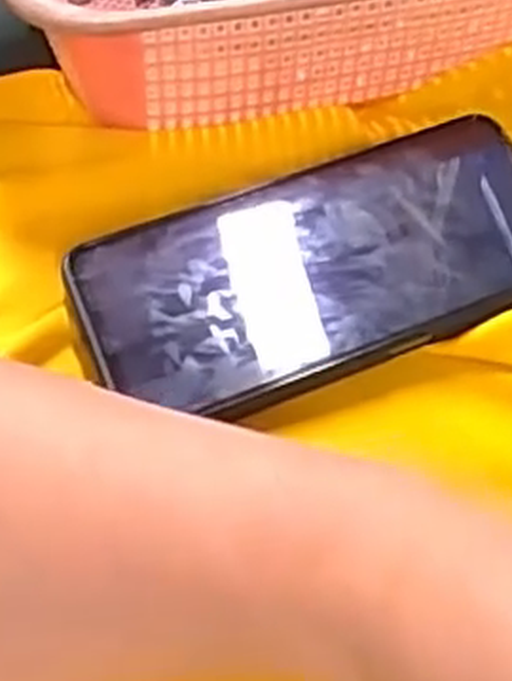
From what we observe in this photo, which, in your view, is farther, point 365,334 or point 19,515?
point 365,334

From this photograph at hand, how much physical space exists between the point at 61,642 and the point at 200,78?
207 mm

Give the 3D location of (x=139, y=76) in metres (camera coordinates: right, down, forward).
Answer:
(-0.041, -0.092, 0.361)

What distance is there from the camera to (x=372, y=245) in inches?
13.55

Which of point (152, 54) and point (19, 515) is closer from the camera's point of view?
point (19, 515)

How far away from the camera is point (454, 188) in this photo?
13.91 inches

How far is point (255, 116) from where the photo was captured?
1.278 feet

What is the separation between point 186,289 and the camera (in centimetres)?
33.7

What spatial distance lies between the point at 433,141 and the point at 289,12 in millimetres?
70

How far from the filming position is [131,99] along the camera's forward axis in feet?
1.217

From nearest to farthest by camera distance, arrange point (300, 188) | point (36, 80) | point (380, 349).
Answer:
point (380, 349), point (300, 188), point (36, 80)

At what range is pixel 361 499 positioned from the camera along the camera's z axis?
0.222 m

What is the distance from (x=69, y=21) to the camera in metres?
0.328

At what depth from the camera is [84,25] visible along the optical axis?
0.325m

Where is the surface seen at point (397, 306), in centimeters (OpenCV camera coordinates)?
(4.4, -1.1, 33.1)

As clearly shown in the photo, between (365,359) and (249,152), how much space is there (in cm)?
10.3

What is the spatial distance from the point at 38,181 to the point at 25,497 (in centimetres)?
17.0

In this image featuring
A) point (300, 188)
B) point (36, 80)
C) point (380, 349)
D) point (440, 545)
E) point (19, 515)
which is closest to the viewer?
point (440, 545)

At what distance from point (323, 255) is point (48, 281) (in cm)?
9.2

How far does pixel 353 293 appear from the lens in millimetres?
335

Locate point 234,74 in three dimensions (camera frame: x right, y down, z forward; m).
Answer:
(-0.008, -0.095, 0.369)

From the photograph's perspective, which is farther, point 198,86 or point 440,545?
point 198,86
